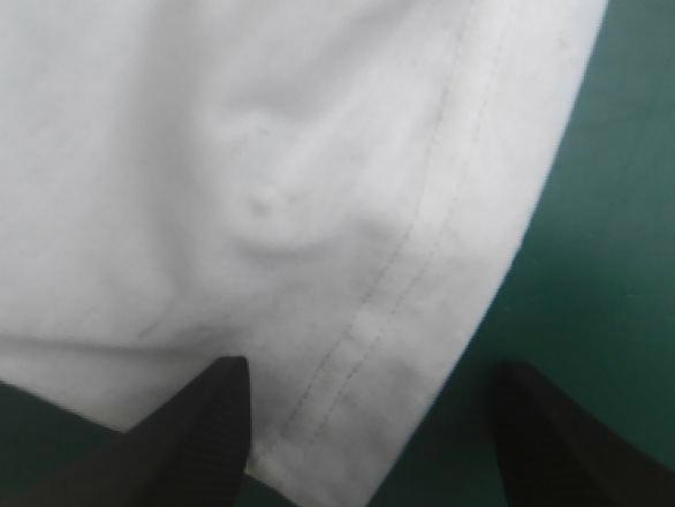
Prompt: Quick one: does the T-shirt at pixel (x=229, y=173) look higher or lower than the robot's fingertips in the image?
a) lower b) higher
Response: b

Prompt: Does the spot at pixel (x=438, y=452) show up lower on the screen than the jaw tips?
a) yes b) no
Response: a

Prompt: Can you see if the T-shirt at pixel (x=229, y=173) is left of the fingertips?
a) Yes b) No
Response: a

